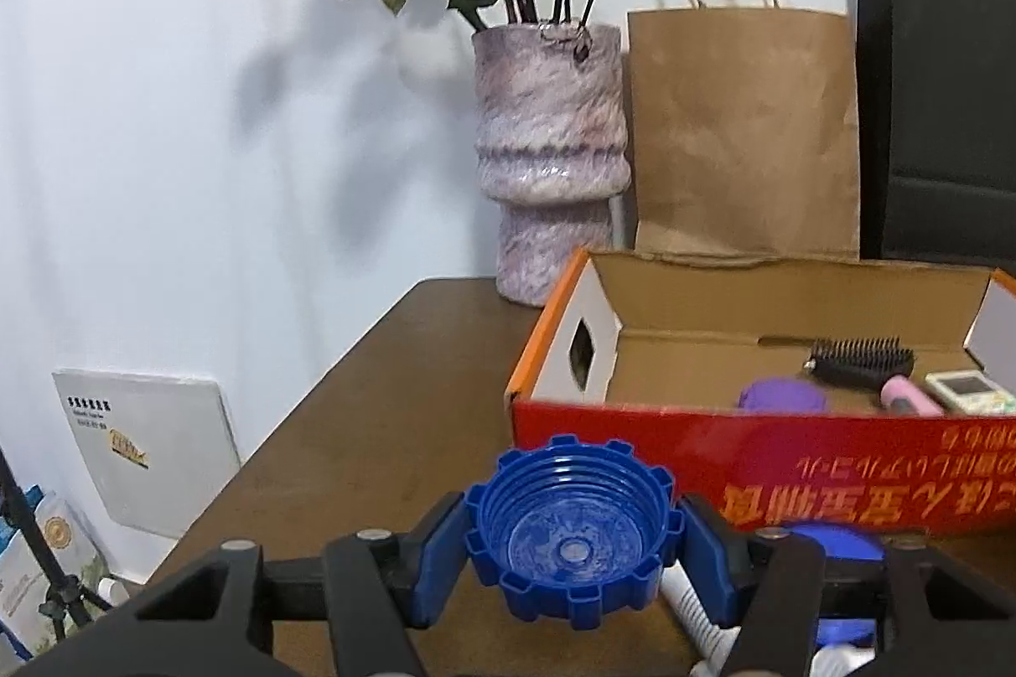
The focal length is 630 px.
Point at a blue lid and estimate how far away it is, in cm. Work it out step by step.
Position in the image: (577, 529)
Edges: (471, 520), (678, 544)
Span in pixels = sqrt((678 - 471)^2 + (544 - 520)^2) = 208 px
True span ≈ 4.7 cm
Distance from the camera = focal length * true span / span in pixels = 630 * 4.7 / 208 = 14.2 cm
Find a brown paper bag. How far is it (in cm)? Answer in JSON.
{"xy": [744, 109], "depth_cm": 49.8}
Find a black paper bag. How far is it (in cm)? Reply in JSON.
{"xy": [987, 75], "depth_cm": 40.9}
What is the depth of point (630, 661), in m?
0.211
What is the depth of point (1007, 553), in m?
0.236
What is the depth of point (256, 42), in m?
0.578
